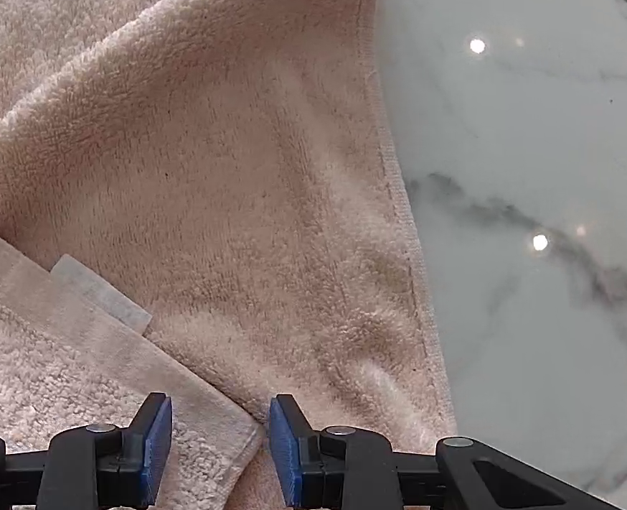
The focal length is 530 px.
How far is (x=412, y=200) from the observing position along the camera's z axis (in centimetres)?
19.0

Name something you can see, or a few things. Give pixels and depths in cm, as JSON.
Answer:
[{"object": "marble table", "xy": [583, 118], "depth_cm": 20.4}, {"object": "towel", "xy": [153, 96], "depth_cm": 17.0}]

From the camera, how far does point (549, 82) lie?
204mm

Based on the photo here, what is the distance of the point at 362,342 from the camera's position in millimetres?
176

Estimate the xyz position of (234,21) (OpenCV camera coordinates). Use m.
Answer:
(-0.025, -0.080, 0.172)

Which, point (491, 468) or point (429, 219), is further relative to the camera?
point (429, 219)

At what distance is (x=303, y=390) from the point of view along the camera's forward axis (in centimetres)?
17.6

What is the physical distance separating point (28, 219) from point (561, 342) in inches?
7.91

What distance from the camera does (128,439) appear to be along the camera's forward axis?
94 mm

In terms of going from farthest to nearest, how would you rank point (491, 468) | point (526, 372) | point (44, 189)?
point (526, 372)
point (44, 189)
point (491, 468)

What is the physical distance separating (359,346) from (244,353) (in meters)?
0.04

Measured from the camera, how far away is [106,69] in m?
0.16

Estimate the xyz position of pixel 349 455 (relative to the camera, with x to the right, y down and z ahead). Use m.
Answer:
(0.007, 0.034, 0.089)

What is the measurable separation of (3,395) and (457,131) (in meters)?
0.18

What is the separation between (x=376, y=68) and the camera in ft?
0.63

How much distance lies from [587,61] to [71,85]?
0.21m

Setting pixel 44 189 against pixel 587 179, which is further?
pixel 587 179

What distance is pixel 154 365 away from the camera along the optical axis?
0.14 meters
